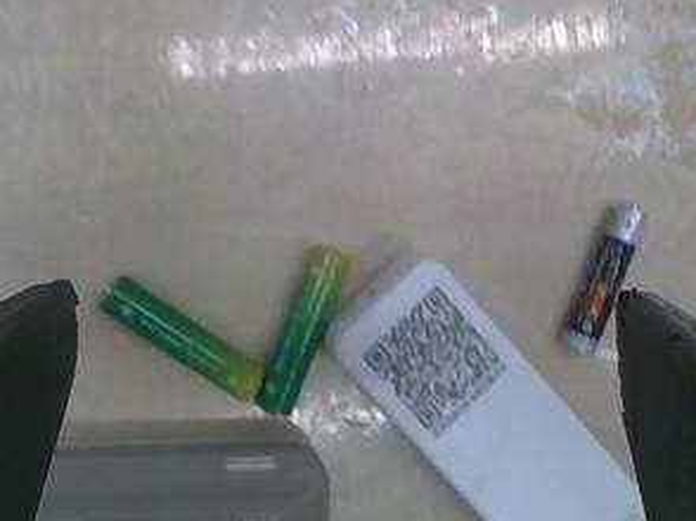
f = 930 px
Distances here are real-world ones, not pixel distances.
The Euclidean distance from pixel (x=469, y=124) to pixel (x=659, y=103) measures 58 mm.
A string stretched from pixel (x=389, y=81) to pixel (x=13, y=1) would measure 96 mm.
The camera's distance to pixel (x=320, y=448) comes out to 247 mm.
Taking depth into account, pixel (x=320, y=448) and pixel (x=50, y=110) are 109 mm apart.
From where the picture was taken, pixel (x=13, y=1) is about 221 mm away.
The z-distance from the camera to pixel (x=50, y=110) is 225 mm.
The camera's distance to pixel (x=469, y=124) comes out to 248 mm.
